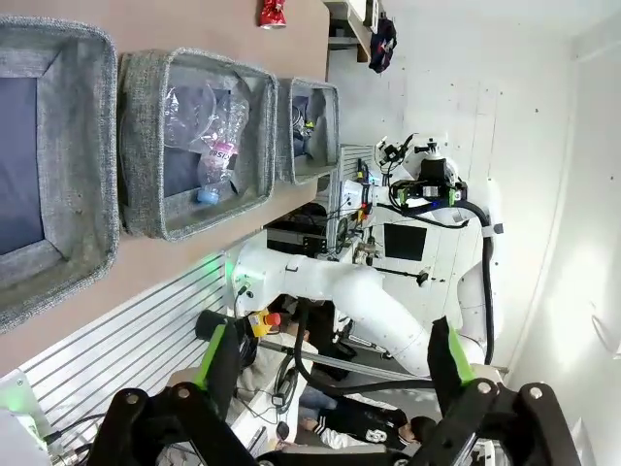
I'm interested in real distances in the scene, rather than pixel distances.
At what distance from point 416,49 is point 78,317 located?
144.02 inches

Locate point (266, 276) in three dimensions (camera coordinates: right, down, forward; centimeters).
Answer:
(-12.8, 10.1, 93.0)

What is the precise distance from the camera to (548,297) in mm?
2964

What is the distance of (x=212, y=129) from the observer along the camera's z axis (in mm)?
456

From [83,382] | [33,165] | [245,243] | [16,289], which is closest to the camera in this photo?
[16,289]

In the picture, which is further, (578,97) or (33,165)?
(578,97)

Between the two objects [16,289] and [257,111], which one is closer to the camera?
[16,289]

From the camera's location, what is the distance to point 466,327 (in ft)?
2.661

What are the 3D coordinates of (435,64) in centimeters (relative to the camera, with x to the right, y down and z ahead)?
(120.9, -173.7, 308.5)

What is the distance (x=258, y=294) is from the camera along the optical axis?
96.2 cm

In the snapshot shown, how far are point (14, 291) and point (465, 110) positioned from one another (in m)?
3.629

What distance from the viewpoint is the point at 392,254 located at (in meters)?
3.202

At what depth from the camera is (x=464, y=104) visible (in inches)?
121.99

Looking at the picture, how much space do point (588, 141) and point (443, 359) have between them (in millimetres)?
3377

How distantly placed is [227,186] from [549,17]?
3.646 metres

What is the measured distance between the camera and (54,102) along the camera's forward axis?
255 millimetres

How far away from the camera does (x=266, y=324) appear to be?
3.447 ft

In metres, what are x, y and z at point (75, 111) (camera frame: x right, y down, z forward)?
(-0.228, -0.121, 0.266)

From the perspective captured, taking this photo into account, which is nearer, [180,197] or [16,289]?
[16,289]

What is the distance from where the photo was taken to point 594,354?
6.167 feet

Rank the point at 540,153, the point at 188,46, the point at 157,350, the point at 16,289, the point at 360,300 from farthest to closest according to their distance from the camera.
the point at 540,153, the point at 360,300, the point at 157,350, the point at 188,46, the point at 16,289

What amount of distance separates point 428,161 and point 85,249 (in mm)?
644

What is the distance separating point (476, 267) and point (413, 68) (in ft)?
9.894
